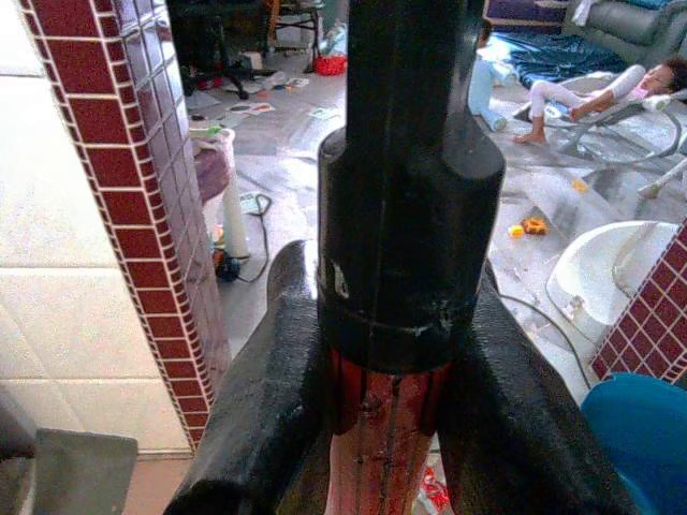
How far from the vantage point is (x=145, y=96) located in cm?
44.8

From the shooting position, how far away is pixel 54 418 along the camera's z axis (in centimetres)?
77.5

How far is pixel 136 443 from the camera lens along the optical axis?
0.835 metres

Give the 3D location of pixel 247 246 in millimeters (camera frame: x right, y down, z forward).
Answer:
(-296, -23, 1351)

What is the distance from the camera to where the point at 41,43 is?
1.262ft

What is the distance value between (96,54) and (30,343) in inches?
18.55

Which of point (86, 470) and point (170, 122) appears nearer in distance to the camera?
point (170, 122)

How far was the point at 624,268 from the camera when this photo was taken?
47.69 inches

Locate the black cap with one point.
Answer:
(408, 160)

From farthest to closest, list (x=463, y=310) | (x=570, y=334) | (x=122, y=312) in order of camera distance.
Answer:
(x=570, y=334)
(x=122, y=312)
(x=463, y=310)

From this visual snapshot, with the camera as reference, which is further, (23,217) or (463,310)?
(23,217)

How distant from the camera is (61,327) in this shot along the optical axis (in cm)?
62.2

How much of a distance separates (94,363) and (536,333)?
985 millimetres

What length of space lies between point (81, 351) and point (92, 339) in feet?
0.132

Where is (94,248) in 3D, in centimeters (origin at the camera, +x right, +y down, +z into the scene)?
(-30.1, -0.6, 52.9)

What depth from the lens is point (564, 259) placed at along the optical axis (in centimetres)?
120.6

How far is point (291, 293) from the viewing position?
0.075 metres

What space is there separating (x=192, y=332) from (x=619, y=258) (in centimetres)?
116.6
